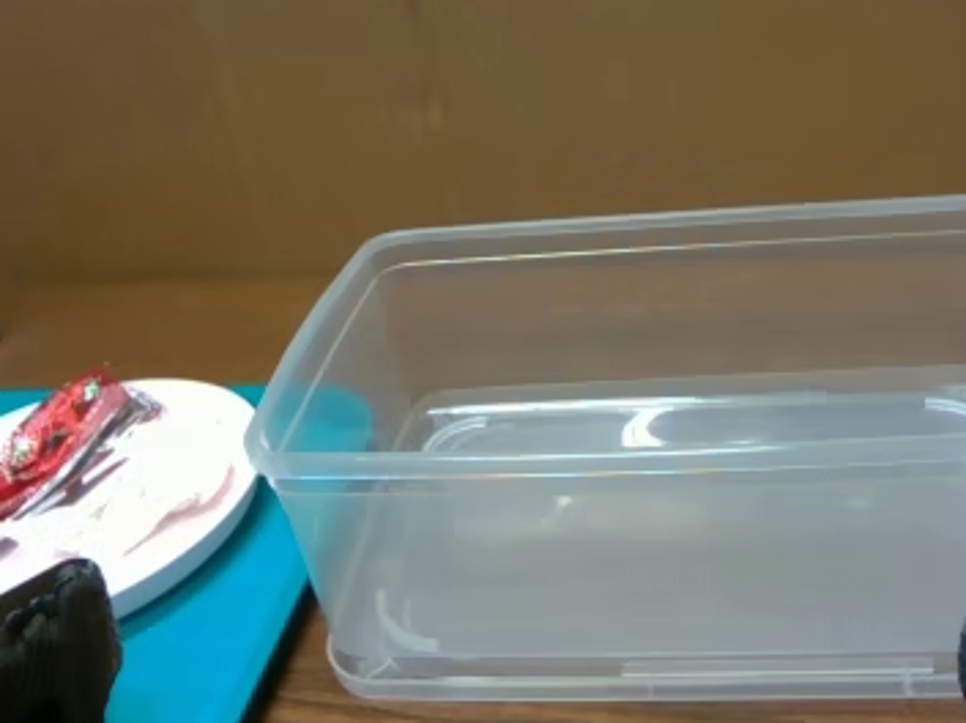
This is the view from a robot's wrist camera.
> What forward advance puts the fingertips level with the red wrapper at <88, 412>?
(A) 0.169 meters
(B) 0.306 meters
B
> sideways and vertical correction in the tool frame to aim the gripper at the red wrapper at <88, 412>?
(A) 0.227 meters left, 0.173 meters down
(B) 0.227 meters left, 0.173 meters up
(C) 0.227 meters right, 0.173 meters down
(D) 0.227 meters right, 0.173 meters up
A
